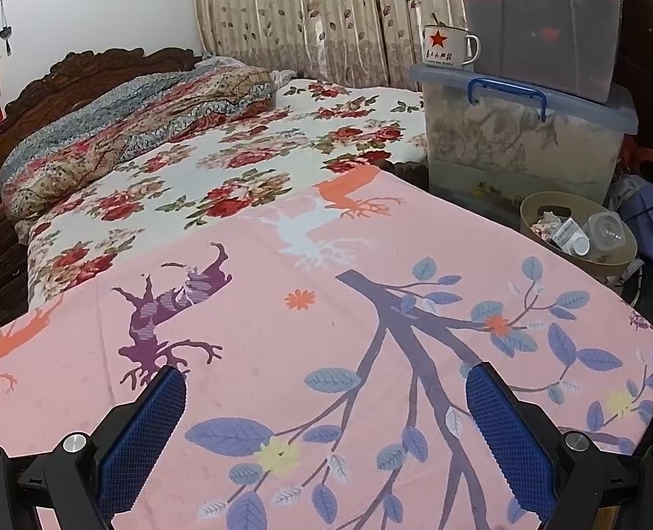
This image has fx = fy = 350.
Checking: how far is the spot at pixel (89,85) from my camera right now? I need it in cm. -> 159.3 centimeters
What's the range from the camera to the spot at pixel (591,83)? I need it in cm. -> 44.1 centimeters
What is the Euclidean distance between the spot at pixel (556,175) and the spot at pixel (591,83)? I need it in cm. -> 20.4 centimeters
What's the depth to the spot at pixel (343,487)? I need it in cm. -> 20.9 centimeters
